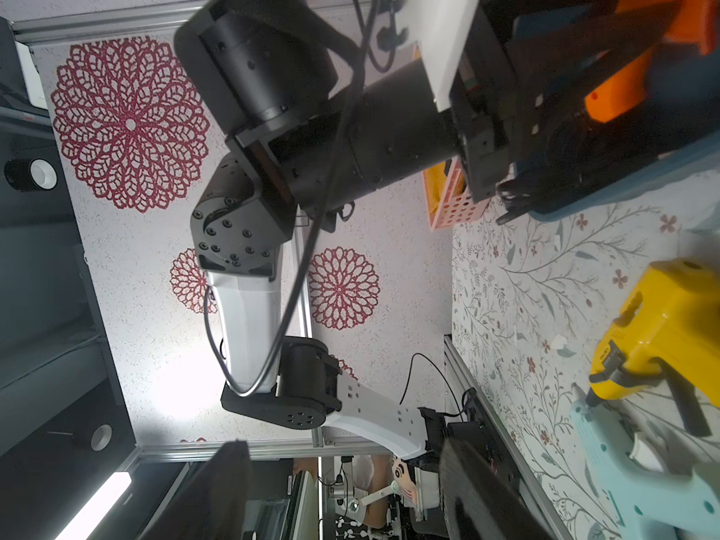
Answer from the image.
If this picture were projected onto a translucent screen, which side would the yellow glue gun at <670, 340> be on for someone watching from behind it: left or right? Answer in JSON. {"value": "left"}
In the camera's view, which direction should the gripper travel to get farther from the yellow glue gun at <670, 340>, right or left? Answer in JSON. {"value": "left"}
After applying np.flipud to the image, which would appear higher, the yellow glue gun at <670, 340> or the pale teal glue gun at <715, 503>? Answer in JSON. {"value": "the pale teal glue gun"}
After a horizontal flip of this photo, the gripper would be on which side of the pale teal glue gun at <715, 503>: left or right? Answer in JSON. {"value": "right"}
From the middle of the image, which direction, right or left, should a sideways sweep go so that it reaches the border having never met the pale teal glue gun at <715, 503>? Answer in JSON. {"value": "left"}
